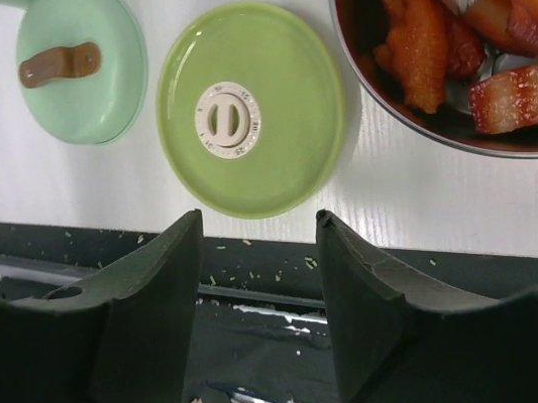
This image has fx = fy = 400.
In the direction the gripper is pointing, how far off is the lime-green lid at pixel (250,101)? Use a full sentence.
The along-axis distance from the fingertips to the lime-green lid at pixel (250,101) works out to 8.0 cm.
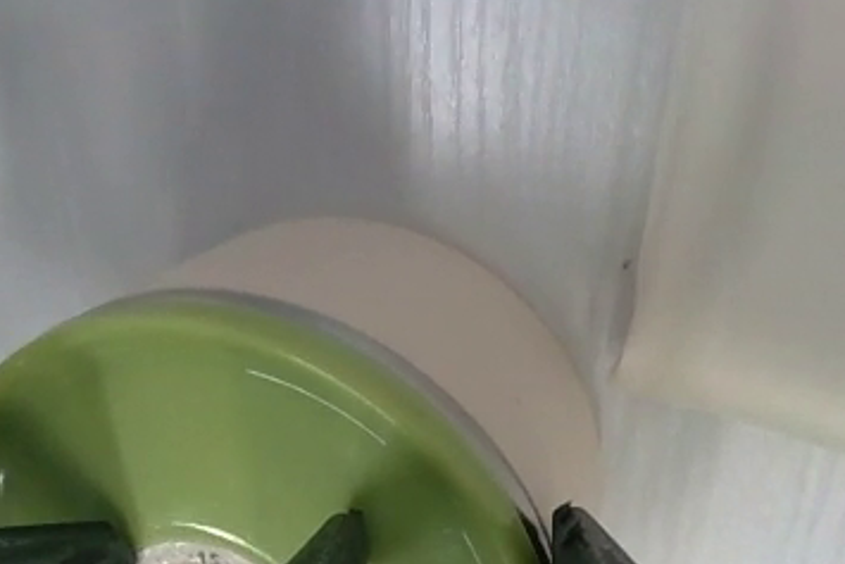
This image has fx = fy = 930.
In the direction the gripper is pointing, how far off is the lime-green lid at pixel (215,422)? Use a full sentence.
The along-axis distance from the fingertips to the lime-green lid at pixel (215,422) works out to 1.3 cm.
